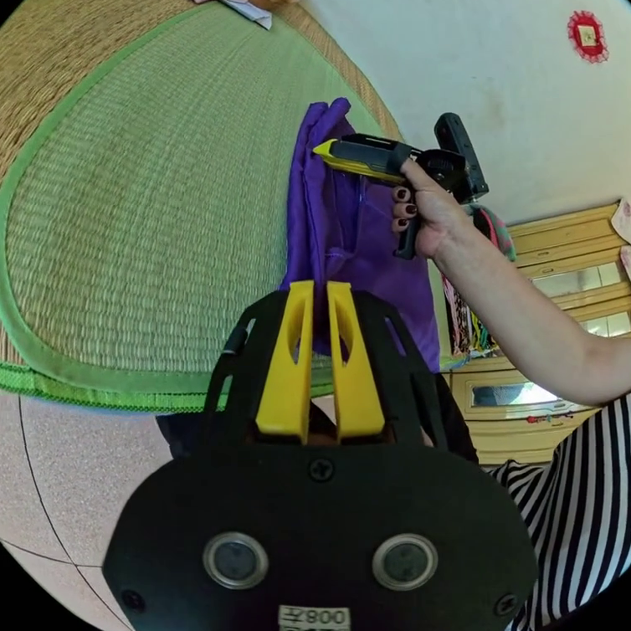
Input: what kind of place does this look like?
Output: it looks like a room in a home, with a bed or similar raised surface by a pale wall.
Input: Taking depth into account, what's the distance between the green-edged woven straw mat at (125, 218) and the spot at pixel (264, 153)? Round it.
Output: 19 centimeters
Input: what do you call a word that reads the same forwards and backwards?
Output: it's called a palindrome, like "level".
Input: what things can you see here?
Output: purple cloth, woven mat, two grippers, an arm, striped clothing, wooden cabinets, red wall decoration
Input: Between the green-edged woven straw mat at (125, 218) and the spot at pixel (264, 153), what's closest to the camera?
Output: The green-edged woven straw mat at (125, 218)
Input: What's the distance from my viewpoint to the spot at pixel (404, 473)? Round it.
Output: 5 centimeters
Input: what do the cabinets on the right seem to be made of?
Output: they seem to be made of light, yellowish wood.
